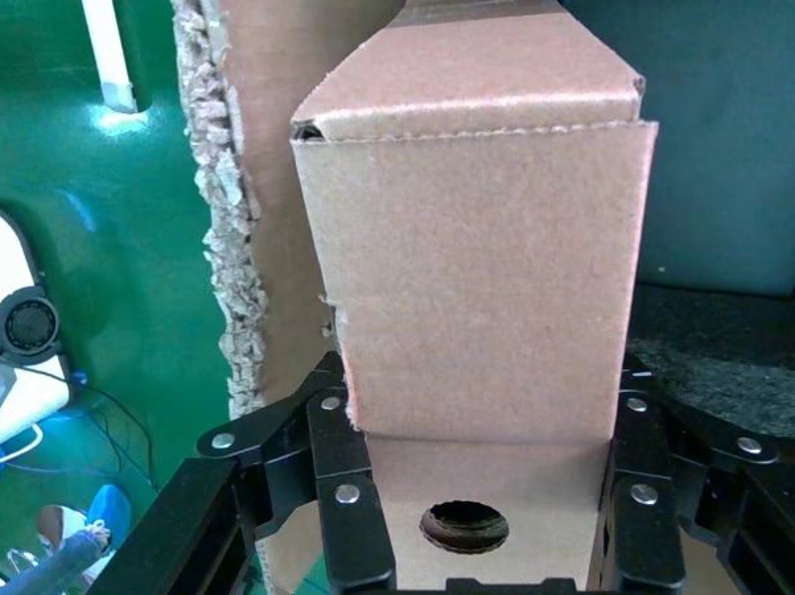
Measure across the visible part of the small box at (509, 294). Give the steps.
Actual span: about 5.5 cm
Endpoints: (325, 294), (631, 294)
Span in the image = 631 - 325 = 306 px
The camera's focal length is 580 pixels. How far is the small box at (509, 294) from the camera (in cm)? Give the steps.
Depth = focal length * actual span / span in the image = 580 * 5.5 / 306 = 10.4 cm
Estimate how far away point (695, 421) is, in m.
0.127
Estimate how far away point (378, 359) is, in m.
0.113
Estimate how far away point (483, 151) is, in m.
0.090
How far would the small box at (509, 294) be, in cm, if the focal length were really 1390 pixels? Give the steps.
Depth = focal length * actual span / span in the image = 1390 * 5.5 / 306 = 25.0 cm
